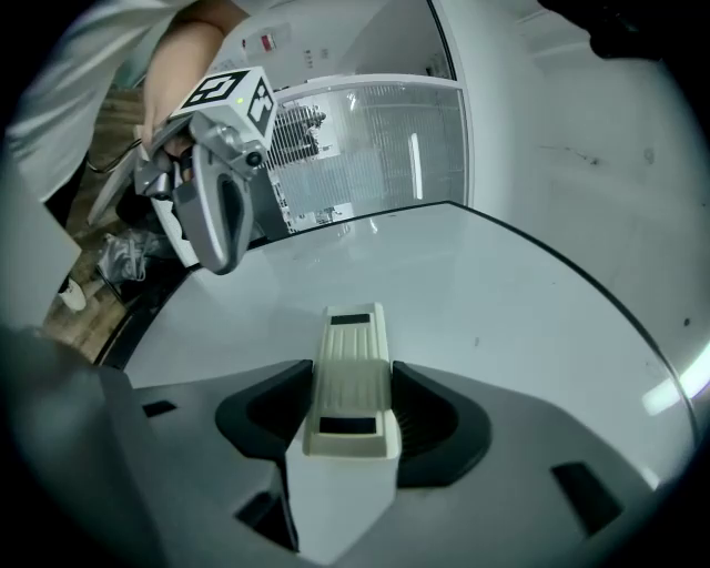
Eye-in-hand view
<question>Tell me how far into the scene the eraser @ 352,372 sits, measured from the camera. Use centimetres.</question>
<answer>9.6 centimetres</answer>
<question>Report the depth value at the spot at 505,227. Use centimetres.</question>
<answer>27.9 centimetres</answer>
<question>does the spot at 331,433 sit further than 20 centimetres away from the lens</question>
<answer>no</answer>
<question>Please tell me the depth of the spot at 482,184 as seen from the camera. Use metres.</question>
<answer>1.037 metres</answer>
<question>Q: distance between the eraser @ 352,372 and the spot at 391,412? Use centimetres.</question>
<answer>3.3 centimetres</answer>
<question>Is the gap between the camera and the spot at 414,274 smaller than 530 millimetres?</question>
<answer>yes</answer>
